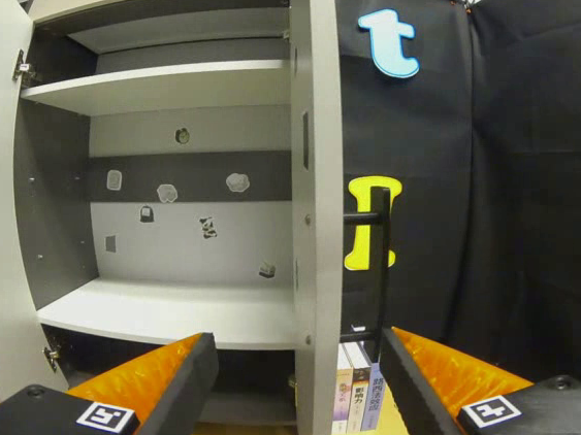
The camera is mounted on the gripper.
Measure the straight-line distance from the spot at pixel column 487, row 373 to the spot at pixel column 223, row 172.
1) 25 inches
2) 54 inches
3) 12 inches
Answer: 1
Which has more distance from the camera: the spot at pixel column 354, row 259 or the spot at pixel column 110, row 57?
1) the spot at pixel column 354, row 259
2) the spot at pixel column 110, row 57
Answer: 1
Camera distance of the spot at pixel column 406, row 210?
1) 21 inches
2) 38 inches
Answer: 2
